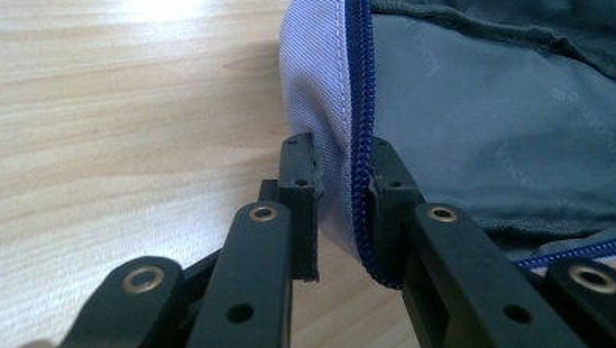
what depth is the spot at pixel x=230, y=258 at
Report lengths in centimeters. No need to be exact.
Roughly 6 centimeters from the viewpoint.
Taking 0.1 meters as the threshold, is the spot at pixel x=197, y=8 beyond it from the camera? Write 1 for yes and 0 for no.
1
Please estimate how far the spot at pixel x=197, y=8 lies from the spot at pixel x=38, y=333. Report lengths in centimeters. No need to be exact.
Straight line: 21 centimeters.
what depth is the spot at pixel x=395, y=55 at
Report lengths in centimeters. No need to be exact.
About 22 centimeters from the camera.
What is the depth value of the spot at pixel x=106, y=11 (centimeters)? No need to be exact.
Depth: 21 centimeters.
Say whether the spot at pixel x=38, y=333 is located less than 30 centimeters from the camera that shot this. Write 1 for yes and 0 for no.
1
